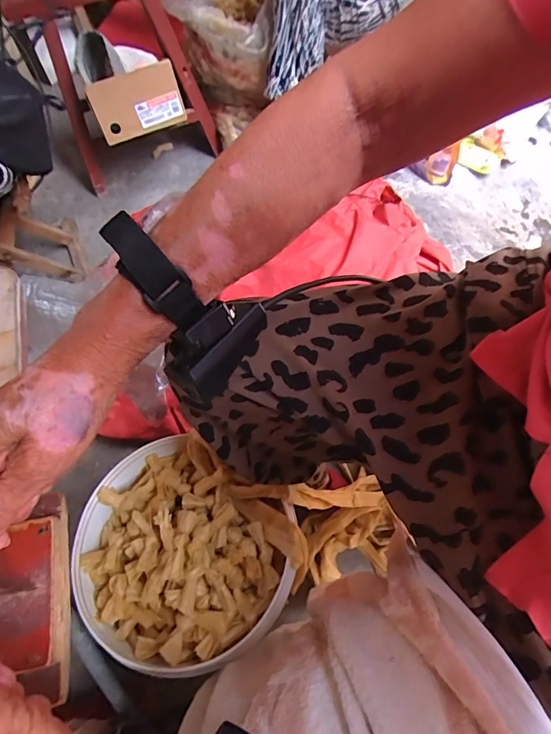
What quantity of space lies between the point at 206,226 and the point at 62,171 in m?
1.344

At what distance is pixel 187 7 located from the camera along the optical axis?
3.406 feet

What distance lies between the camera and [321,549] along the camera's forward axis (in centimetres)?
70.2

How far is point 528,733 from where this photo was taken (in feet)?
0.825

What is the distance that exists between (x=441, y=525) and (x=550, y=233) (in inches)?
45.99

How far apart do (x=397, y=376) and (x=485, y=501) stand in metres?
0.113

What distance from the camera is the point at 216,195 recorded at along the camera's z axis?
0.782ft

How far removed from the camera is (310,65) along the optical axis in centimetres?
100.2

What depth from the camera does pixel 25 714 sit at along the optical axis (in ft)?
0.526

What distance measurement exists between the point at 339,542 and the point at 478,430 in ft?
1.536

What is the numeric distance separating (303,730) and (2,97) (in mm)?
937

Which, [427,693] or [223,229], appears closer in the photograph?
[223,229]

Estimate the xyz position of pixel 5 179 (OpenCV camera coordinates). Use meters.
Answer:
(-0.461, -0.322, 0.720)

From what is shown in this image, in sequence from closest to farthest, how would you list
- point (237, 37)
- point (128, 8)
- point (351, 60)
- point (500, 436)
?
point (351, 60) → point (500, 436) → point (237, 37) → point (128, 8)

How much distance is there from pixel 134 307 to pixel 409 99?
19.0 centimetres

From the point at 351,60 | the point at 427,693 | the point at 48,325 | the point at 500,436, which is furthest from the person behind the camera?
the point at 48,325

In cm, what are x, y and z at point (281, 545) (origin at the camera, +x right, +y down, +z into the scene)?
(0.7, 20.4, 48.1)

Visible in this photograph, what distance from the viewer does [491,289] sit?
34.7 centimetres

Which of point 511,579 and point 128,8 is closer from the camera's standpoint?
point 511,579

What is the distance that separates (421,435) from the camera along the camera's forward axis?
0.336 meters

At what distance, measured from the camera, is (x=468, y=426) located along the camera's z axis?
0.318m

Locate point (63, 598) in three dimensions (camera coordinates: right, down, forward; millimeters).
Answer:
(-128, 140, 254)

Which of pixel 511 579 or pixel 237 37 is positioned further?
pixel 237 37
